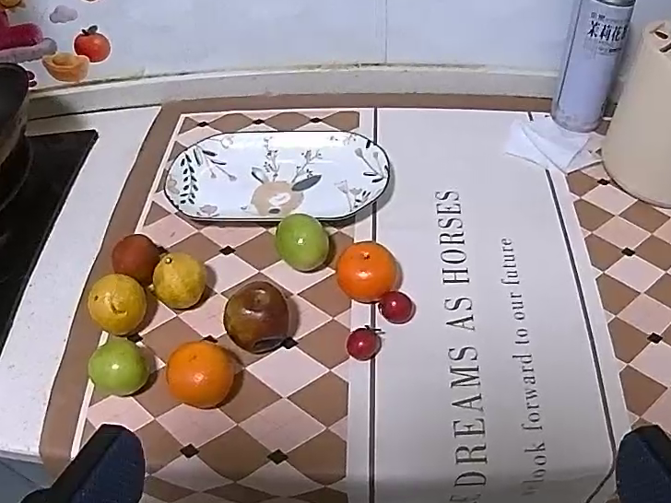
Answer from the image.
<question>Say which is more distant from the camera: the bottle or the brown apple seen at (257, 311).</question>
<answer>The bottle sits farther back.</answer>
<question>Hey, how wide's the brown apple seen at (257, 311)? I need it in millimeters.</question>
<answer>Probably around 63 millimetres.</answer>
